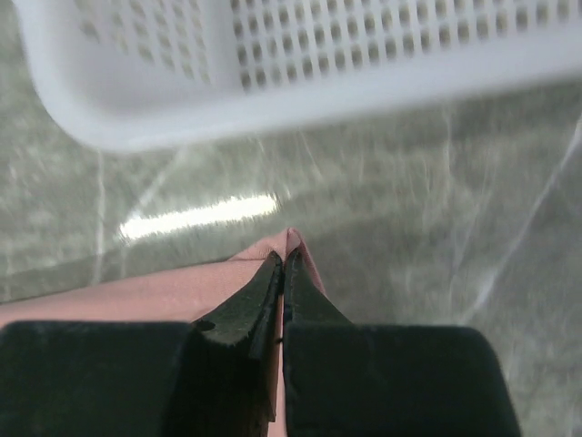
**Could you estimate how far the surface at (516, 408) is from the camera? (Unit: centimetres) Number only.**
19.9

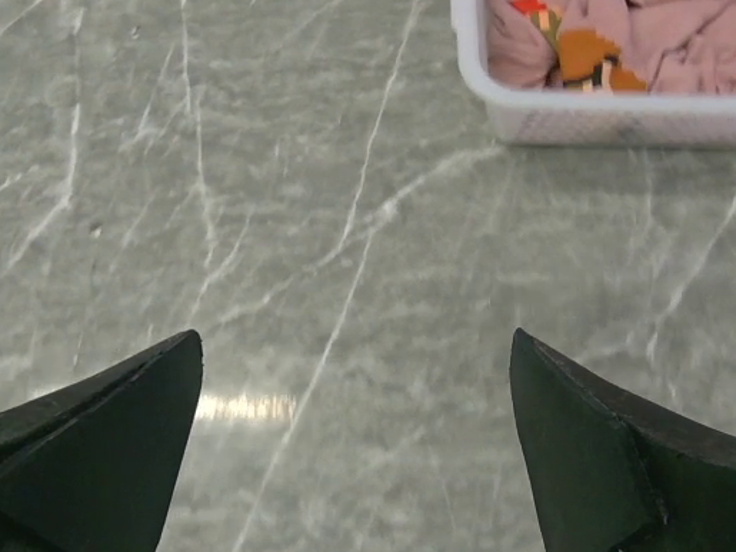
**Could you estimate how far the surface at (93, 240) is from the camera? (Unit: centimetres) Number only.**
44.4

